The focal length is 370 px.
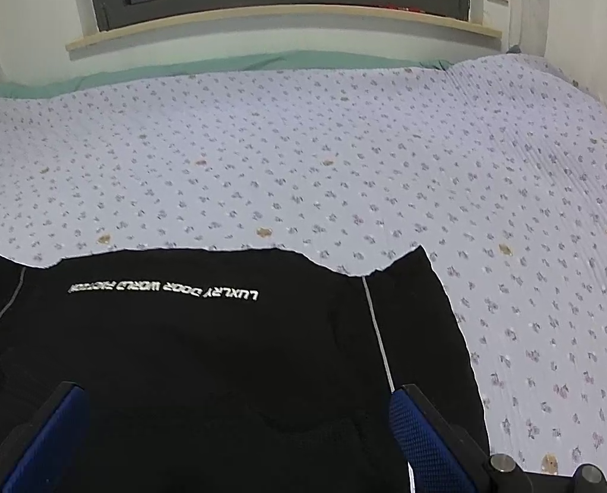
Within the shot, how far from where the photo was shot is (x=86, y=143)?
566mm

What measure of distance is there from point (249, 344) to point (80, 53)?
3.305ft

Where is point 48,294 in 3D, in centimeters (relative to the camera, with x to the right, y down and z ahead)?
(-24.2, 4.2, 28.6)

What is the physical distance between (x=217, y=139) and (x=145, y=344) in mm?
387

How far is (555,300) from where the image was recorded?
0.339 metres

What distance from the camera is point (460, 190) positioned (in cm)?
47.1

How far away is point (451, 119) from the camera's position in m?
0.646

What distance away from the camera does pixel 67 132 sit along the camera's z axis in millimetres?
606

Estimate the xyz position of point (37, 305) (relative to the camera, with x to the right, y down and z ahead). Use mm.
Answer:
(-250, 51, 274)

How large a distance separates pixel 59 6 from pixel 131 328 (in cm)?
102.1

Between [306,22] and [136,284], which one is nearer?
[136,284]

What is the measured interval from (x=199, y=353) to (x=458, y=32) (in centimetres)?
104.6

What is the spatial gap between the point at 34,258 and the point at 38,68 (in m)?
0.847

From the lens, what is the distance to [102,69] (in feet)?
2.732

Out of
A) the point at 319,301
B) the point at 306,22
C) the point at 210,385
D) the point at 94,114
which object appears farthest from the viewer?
the point at 306,22

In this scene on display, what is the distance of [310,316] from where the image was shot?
282 millimetres

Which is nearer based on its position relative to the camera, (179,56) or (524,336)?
(524,336)

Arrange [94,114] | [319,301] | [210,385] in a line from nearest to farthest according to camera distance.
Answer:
[210,385], [319,301], [94,114]

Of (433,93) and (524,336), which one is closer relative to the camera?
(524,336)

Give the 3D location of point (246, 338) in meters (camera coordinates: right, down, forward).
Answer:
(-0.041, 0.068, 0.263)

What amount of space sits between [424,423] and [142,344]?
9.01 inches

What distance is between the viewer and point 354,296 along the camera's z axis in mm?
303

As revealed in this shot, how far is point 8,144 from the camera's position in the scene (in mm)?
588
